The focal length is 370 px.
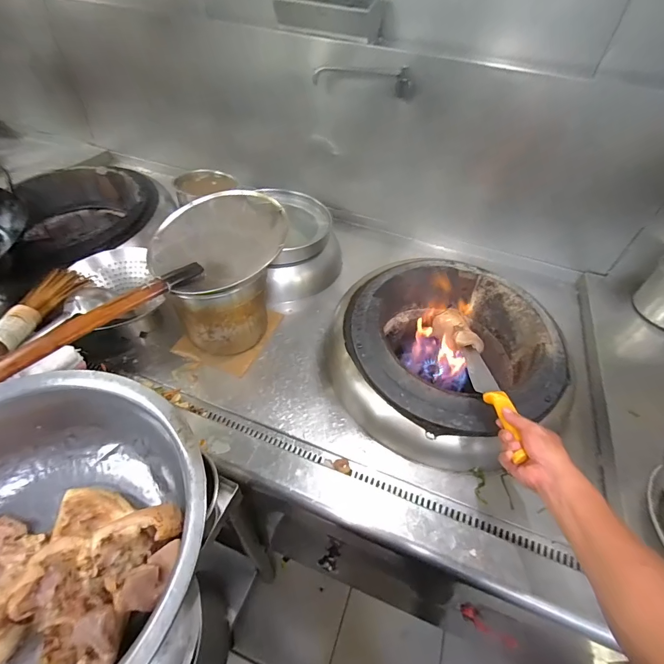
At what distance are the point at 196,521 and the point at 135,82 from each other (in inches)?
58.94

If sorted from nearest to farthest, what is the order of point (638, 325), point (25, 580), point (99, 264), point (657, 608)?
point (657, 608)
point (25, 580)
point (99, 264)
point (638, 325)

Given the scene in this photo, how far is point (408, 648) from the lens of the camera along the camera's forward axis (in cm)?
108.7

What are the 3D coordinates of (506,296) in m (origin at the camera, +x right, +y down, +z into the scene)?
(0.420, -0.086, 0.888)

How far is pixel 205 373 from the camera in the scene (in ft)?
2.896

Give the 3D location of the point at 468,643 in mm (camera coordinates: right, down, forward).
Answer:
(394, 902, 1065)

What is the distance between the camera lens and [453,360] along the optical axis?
0.855m

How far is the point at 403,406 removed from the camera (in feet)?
2.285

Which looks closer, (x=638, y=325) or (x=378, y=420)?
(x=378, y=420)

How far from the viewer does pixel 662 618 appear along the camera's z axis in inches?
13.14

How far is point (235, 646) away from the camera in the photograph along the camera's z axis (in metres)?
1.069

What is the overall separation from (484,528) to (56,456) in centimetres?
69.2

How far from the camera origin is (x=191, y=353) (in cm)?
86.7

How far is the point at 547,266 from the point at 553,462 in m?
0.863

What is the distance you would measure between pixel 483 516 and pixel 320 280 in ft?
2.397

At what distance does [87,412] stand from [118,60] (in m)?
1.299

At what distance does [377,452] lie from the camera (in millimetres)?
752

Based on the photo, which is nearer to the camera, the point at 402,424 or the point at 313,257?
the point at 402,424

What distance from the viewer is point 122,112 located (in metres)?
1.334

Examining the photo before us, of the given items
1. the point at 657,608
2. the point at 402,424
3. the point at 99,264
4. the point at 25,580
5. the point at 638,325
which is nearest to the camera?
the point at 657,608

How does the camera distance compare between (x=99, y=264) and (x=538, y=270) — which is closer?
(x=99, y=264)

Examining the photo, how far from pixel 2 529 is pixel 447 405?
2.202 ft

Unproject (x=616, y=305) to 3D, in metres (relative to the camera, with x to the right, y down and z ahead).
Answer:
(0.863, -0.082, 1.116)
